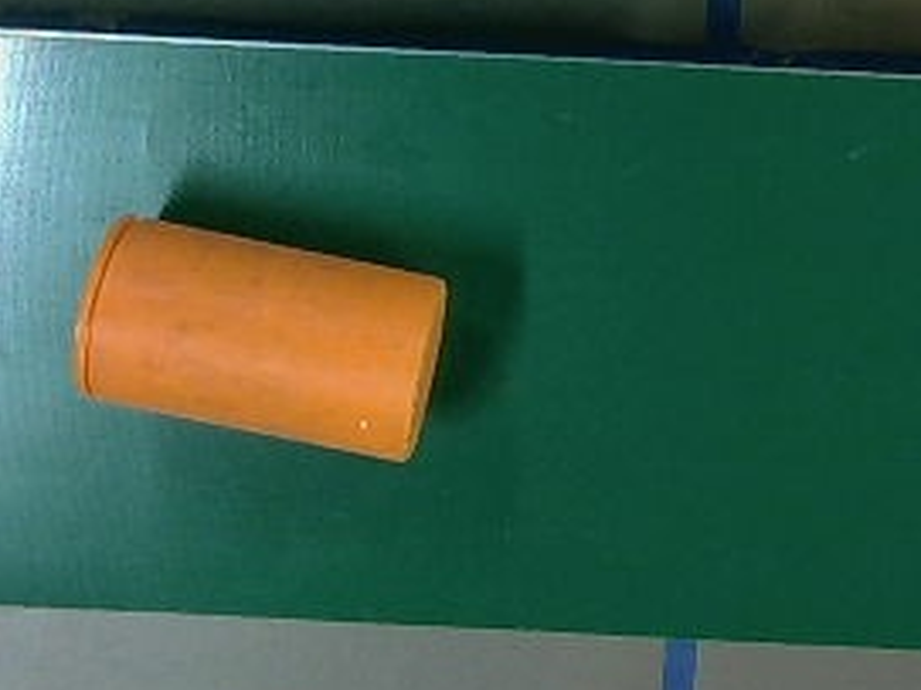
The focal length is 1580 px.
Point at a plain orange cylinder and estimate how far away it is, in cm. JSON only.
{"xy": [212, 328], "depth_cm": 37.5}
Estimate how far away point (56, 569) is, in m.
0.42
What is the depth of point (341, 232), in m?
0.41
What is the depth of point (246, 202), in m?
0.41
